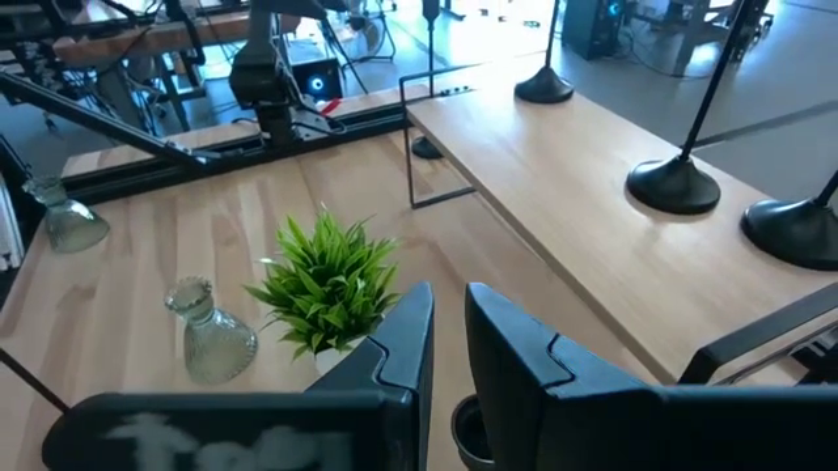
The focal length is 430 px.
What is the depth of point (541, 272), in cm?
48.9
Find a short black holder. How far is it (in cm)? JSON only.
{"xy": [790, 229], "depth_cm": 28.9}
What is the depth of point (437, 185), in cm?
63.7
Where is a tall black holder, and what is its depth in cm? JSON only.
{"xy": [668, 185], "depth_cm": 33.2}
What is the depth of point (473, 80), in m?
0.554
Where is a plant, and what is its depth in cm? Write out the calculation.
Position in the image: (327, 296)
Endpoints: (286, 340), (365, 222)
Span in pixels = √((365 − 286)² + (340 − 222)²) = 142 px
Actual span ≈ 11.2 cm
Distance = focal length × actual span / span in pixels = 430 × 11.2 / 142 = 33.9 cm
